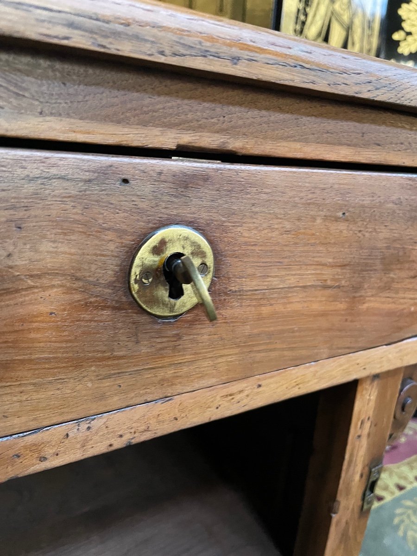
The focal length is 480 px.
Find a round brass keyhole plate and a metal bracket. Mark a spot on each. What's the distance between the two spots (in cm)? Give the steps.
Round brass keyhole plate: pixel (153, 270), depth ≈ 19.4 cm
Metal bracket: pixel (371, 486), depth ≈ 32.1 cm
Offset in the image plane ≈ 19.4 cm
Depth offset = 32.1 - 19.4 = 12.7 cm
Total distance = √(offset in the image plane² + depth offset²) = √(19.4² + 12.7²) = 23.2 cm
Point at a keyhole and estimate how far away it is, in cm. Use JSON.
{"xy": [172, 278], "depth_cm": 19.6}
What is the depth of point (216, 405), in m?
0.225
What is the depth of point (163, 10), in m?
0.172
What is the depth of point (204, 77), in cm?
18.9
